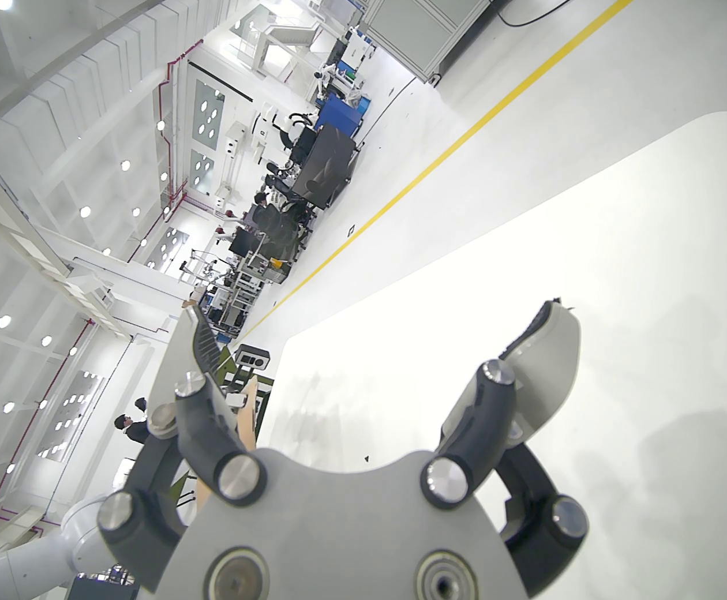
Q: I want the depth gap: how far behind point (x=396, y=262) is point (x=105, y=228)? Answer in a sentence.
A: Depth-wise, point (x=105, y=228) exceeds point (x=396, y=262) by 3.39 m.
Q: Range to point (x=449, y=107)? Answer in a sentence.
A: In camera coordinates, point (x=449, y=107) has a depth of 2.14 m.
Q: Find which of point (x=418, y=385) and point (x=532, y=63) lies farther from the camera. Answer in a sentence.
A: When point (x=418, y=385) and point (x=532, y=63) are compared by camera distance, the farther is point (x=532, y=63).
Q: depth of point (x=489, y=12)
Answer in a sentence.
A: Point (x=489, y=12) is at a depth of 2.18 m.
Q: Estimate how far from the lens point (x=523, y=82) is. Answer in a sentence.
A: In camera coordinates, point (x=523, y=82) has a depth of 1.42 m.
